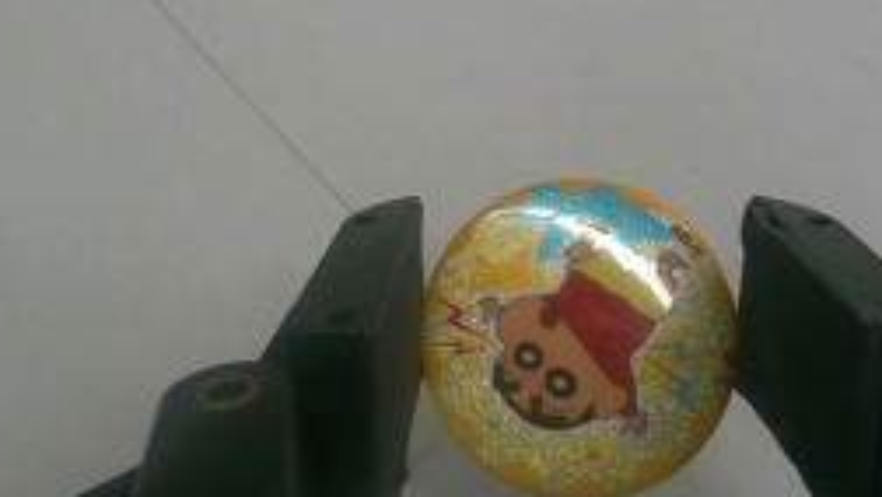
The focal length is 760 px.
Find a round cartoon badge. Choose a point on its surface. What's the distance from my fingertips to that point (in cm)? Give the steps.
Where the fingertips would meet: pixel (576, 260), depth ≈ 11.2 cm
Round cartoon badge: pixel (575, 299), depth ≈ 8.4 cm
Forward = object depth - fingertip depth = 8.4 - 11.2 = -2.8 cm
Right of the fingertips ≈ -0.2 cm
Down from the fingertips ≈ 0.3 cm
Straight-line distance = √(forward² + right² + down²) = √((-2.8)² + (-0.2)² + 0.3²) = 2.8 cm
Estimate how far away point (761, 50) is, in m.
0.177
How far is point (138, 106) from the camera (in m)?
0.174
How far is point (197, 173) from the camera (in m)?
0.167
